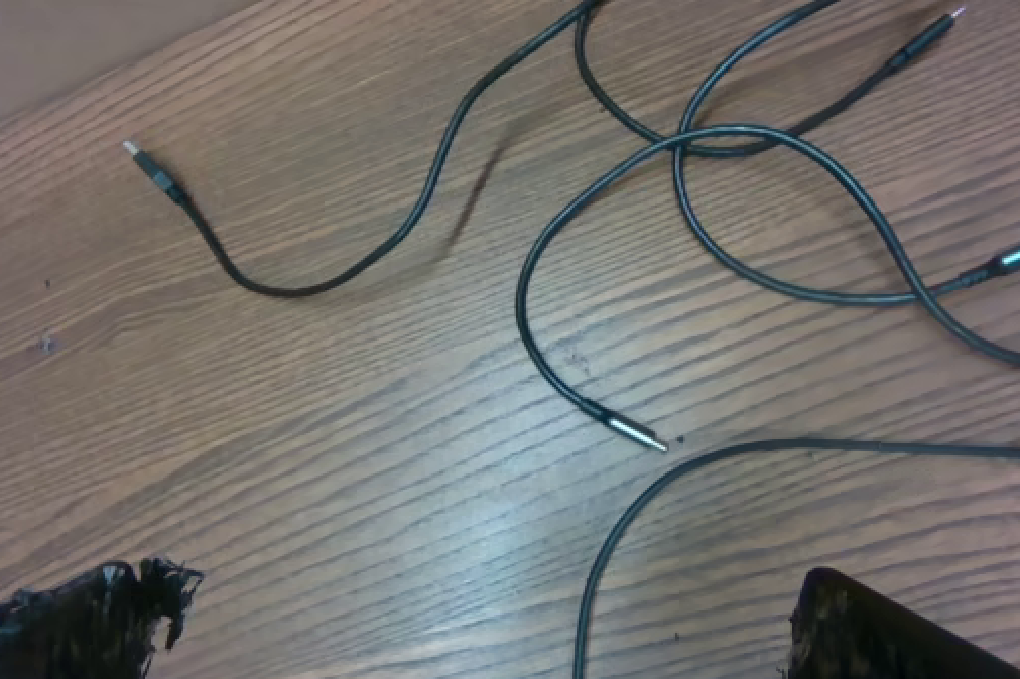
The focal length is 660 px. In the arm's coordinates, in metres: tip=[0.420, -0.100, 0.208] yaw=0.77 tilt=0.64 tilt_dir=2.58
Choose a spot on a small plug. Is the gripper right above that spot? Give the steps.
Small plug: at (166, 182)
Where the gripper would land: (561, 521)
Error right in the image ≈ -0.223 m
Error up in the image ≈ 0.185 m
Image right, in the arm's axes = (cos(yaw), sin(yaw)) = (cos(0.77), sin(0.77)) = (0.718, 0.696)
Image up, in the arm's axes = (-sin(yaw), cos(yaw)) = (-0.696, 0.718)
Move = error right × image right + error up × image up = -0.223 × (0.718, 0.696) + 0.185 × (-0.696, 0.718) = (-0.289, -0.022) m
Goal = tip + move = (0.420, -0.100) + (-0.289, -0.022) = (0.131, -0.122) m
Length of the move = √((-0.289)² + (-0.022)²) = 0.290 m
Lined up (within 0.02 m)? 0.290 ≥ 0.02, so no
